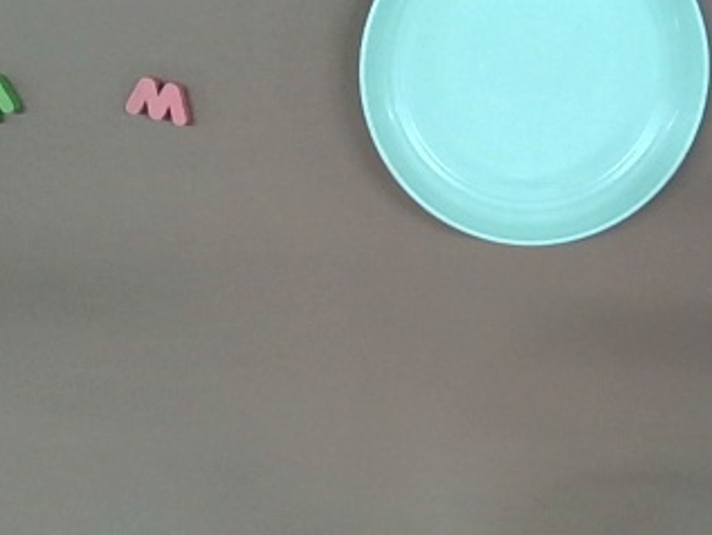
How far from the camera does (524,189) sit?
1.714 feet

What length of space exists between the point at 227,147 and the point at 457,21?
0.522 ft

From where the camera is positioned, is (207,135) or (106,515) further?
(106,515)

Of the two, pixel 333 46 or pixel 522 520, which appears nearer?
pixel 333 46

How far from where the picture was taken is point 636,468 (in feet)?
1.941

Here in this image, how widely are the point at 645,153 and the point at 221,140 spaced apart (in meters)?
0.256

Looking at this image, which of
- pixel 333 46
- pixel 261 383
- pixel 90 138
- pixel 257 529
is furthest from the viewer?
pixel 257 529

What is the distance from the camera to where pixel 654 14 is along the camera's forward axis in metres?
0.471

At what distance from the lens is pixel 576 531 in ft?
2.025

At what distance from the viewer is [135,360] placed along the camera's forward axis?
60.8 centimetres

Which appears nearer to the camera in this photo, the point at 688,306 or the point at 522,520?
the point at 688,306

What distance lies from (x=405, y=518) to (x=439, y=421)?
84mm

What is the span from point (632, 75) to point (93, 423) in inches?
16.80

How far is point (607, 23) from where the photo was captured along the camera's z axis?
0.481 m

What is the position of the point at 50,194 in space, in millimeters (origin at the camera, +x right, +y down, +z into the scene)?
(-186, -46, 572)

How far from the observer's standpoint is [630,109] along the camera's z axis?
0.497 meters

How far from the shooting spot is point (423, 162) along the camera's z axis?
521mm

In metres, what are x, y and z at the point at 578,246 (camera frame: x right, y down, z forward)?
(0.141, -0.014, 0.539)

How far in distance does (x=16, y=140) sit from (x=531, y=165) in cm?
31.2

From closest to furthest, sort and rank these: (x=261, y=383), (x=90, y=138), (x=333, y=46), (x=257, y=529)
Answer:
1. (x=333, y=46)
2. (x=90, y=138)
3. (x=261, y=383)
4. (x=257, y=529)

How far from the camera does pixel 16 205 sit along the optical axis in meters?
0.578

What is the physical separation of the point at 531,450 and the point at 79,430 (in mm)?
311

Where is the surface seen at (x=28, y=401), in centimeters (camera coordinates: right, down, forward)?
(-21.9, 9.0, 63.0)
